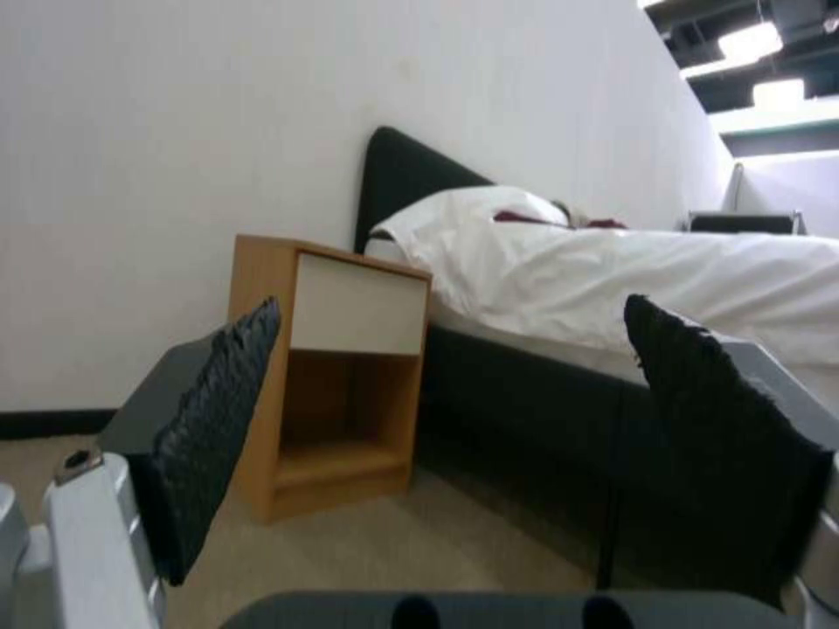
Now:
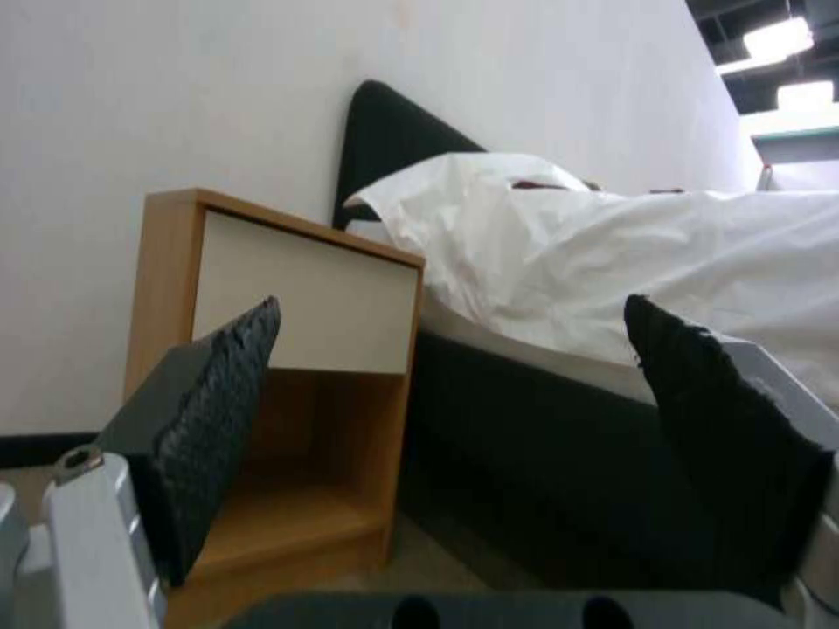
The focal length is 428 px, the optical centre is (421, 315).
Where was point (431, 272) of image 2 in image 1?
[436, 281]
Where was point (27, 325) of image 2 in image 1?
[146, 329]
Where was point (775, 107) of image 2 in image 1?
[751, 103]
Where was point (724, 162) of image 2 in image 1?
[696, 162]
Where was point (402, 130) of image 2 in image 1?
[409, 164]
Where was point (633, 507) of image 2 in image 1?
[570, 434]
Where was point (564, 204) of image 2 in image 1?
[528, 235]
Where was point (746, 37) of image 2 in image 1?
[721, 39]
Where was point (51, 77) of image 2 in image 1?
[160, 150]
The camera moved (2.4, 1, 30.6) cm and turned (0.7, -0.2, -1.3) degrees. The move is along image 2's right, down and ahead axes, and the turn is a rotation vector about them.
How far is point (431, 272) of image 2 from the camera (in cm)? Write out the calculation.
In image 1: (436, 281)
Lens distortion: small, but non-square pixels can throw off triangulation
Depth ≈ 79.0 cm
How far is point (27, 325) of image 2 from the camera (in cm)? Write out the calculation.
In image 1: (146, 329)
Lens distortion: small
Corrected for the turn = (146, 329) rotated by (-0.7, 0.2, 1.3) degrees = (148, 328)
Shift in x = 148 - 27 = 121 px
Pixels from centre = 148 - 421 = -273 px
Depth = (focal length × move right - pixels from centre × move ahead) / shift = (428 × 2.4 - (-273) × 30.6) / 121 = (1027.2 - (-8353.8)) / 121 = 9381 / 121 = 77.5 cm
